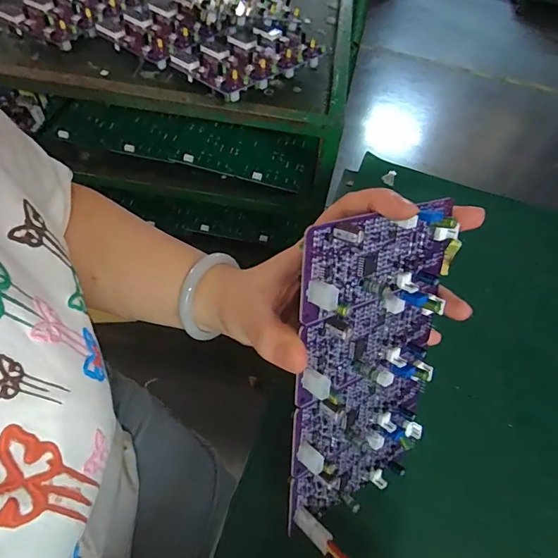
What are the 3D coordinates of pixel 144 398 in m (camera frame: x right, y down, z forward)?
(-0.154, 0.137, 0.504)

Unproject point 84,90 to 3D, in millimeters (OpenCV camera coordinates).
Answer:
(-237, -230, 535)

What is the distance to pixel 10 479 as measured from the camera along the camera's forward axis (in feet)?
0.626

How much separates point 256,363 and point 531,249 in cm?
77.2

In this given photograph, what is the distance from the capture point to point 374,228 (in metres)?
0.213

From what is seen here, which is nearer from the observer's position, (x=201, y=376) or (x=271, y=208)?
(x=271, y=208)

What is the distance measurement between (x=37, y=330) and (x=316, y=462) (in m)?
0.155

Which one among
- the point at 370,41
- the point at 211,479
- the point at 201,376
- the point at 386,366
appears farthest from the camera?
the point at 370,41

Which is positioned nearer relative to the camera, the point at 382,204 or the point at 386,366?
the point at 382,204

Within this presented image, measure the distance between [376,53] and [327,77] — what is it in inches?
84.93

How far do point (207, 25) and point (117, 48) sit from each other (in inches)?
5.01

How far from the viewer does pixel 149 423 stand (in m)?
0.477

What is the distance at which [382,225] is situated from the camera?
0.712 feet

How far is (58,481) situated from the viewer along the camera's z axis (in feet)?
0.683

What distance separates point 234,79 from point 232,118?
5.1 centimetres

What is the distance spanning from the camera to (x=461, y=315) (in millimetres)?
265

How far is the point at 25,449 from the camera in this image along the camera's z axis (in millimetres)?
200

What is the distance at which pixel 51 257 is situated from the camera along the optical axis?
245 mm

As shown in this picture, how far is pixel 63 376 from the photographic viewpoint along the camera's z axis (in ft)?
0.725

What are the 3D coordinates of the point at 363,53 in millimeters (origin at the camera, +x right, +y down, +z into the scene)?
(474, -1259, 2447)

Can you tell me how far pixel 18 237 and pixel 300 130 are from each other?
37.9cm

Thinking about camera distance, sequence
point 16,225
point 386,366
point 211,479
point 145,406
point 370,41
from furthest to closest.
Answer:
point 370,41, point 145,406, point 211,479, point 386,366, point 16,225
